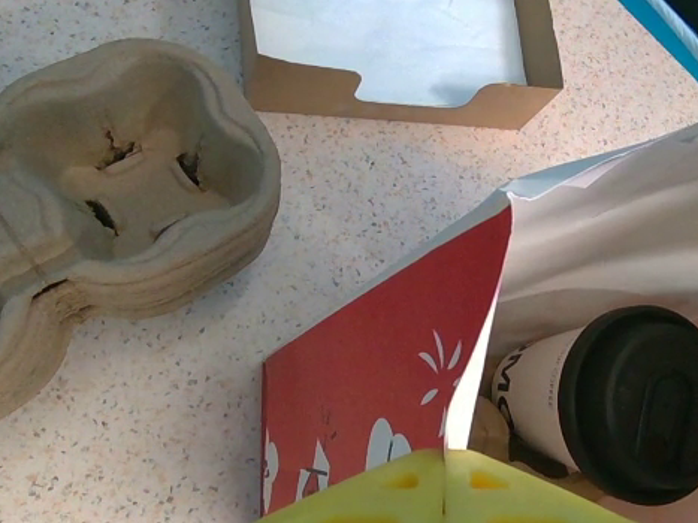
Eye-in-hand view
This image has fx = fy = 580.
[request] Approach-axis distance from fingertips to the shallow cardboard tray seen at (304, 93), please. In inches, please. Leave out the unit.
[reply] 11.6
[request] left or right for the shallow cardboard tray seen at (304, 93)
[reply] left
